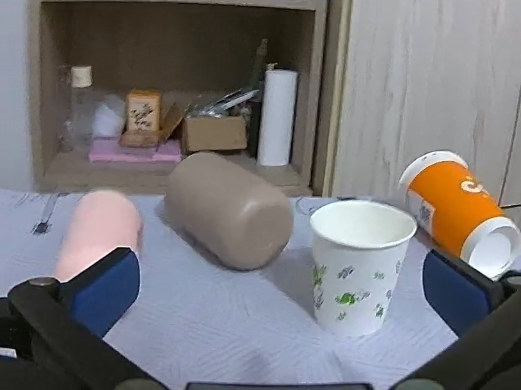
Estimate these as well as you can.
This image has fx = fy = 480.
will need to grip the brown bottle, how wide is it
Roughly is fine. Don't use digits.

seventy-two millimetres

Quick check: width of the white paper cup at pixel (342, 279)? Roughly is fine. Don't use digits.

fifty-nine millimetres

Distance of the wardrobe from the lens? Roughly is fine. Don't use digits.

eight hundred six millimetres

